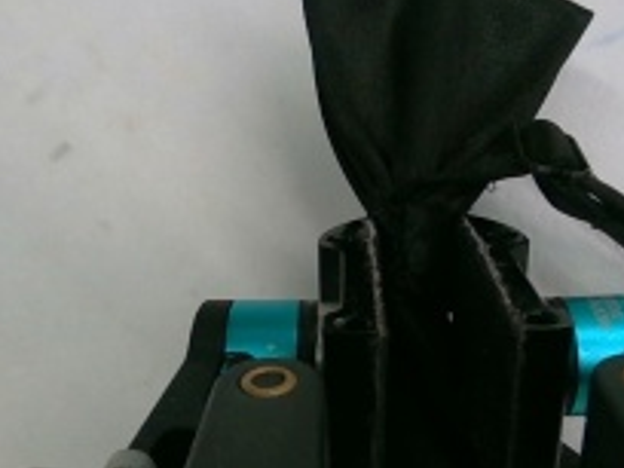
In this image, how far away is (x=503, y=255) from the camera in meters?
0.088

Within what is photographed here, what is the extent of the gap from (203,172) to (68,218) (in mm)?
29

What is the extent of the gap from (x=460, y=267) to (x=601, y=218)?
0.021m

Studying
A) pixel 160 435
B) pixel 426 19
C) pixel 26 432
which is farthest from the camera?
pixel 26 432

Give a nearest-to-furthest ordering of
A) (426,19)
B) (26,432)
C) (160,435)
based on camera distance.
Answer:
(160,435) < (426,19) < (26,432)

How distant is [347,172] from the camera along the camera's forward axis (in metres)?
0.104

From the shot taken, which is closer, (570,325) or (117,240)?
(570,325)

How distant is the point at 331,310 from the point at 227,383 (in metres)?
0.020

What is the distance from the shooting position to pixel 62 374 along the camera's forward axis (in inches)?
5.20

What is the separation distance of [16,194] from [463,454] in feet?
0.346

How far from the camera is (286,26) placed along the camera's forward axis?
14.7cm

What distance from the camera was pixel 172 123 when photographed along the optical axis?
14.4 centimetres

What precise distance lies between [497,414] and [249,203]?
73mm

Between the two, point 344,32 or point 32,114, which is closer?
point 344,32

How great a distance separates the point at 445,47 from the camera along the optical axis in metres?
0.095

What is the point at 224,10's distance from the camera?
0.150 meters

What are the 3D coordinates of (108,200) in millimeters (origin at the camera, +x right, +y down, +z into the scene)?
(-42, -7, 141)

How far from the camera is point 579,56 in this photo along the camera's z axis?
139 mm

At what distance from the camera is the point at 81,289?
0.136 metres

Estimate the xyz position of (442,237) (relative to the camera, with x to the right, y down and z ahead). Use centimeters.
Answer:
(1.9, 0.0, 9.6)

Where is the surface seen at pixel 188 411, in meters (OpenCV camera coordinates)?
(-0.014, 0.020, 0.075)

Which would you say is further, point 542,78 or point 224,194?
point 224,194

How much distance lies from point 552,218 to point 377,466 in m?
0.072
